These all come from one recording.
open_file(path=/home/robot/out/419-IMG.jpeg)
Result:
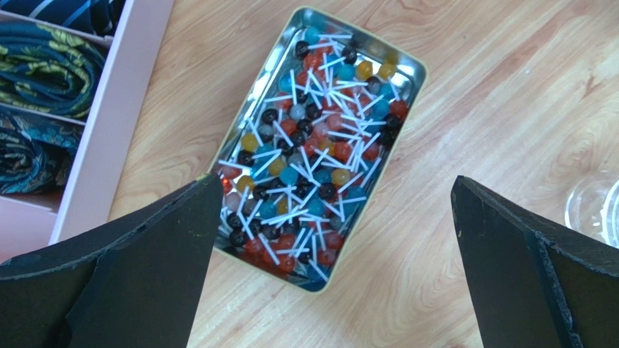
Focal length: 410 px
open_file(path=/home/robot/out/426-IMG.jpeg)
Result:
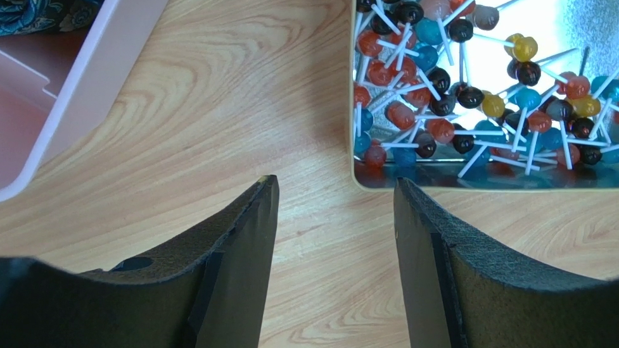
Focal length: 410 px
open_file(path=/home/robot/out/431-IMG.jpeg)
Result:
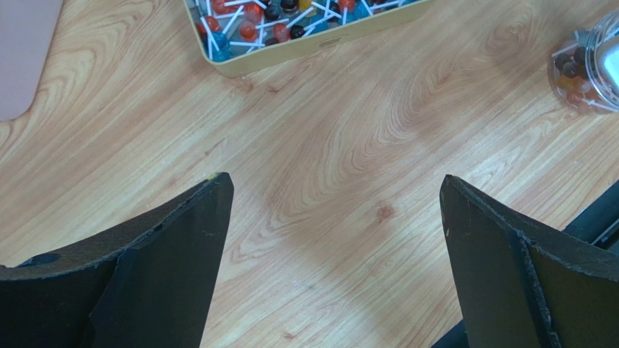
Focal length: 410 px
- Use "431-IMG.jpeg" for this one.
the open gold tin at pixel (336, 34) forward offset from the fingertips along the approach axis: 18 centimeters
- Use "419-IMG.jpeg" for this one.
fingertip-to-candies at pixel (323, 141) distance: 19 centimeters
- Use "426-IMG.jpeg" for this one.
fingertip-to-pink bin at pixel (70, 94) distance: 12 centimeters
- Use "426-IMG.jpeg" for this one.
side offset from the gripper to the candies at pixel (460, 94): right: 7 centimeters
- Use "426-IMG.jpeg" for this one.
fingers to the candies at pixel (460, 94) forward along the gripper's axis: 10 centimeters
